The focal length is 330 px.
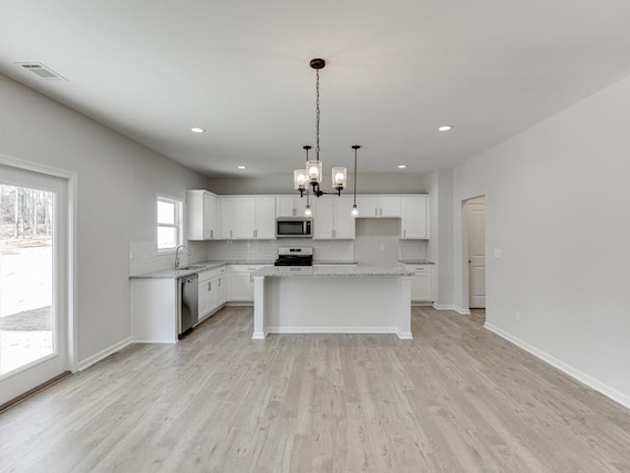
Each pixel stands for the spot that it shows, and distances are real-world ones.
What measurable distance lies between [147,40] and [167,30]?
0.66 ft

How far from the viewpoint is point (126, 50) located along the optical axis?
90.0 inches

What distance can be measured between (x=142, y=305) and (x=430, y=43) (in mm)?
4335

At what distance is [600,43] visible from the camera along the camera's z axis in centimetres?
222

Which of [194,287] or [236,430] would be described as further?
[194,287]

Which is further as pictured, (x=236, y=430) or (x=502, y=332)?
(x=502, y=332)

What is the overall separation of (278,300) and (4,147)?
3321 millimetres

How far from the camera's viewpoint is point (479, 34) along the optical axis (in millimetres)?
2111

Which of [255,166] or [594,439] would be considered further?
[255,166]

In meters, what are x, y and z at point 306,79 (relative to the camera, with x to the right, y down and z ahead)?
(-0.07, -1.28, 2.71)

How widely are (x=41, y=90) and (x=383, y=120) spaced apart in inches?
128

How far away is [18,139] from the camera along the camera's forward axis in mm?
2782

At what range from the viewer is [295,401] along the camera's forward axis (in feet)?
9.16

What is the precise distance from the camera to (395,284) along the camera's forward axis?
4.68m

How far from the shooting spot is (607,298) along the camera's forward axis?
289 centimetres

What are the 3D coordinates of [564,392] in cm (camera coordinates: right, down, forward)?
(219, 137, 292)

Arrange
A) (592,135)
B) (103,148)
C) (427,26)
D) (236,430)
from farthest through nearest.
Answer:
(103,148) → (592,135) → (236,430) → (427,26)

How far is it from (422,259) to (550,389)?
4.03m

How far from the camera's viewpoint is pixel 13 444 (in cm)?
221

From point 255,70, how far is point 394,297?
135 inches

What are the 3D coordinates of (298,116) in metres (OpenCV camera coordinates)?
(-0.18, -1.28, 3.56)

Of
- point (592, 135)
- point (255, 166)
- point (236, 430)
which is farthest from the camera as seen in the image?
point (255, 166)

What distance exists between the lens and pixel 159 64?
8.15 ft
